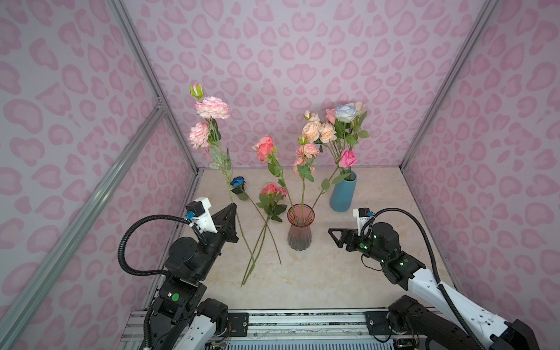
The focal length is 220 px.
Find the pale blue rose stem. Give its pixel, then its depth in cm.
(345, 113), 73.1 cm
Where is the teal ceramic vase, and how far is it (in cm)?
(342, 195), 100.7 cm
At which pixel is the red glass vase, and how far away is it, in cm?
(301, 216), 82.8 cm
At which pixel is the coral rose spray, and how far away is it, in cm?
(304, 167), 69.9 cm
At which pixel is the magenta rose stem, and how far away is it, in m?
(347, 159), 0.649 m
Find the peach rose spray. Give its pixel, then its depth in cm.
(314, 130), 73.3 cm
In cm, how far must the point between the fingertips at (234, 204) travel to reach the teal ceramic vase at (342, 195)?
55.5
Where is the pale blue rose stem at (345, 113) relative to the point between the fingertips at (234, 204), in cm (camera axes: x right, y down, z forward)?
34.9, -29.5, 10.0
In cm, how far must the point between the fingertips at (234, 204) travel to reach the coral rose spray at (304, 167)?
24.8
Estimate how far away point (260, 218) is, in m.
1.02
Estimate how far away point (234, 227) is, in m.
0.60
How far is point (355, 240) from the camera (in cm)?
70.3
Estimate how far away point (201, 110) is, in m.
0.49
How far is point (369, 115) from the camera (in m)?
1.02
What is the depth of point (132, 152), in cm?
74.2
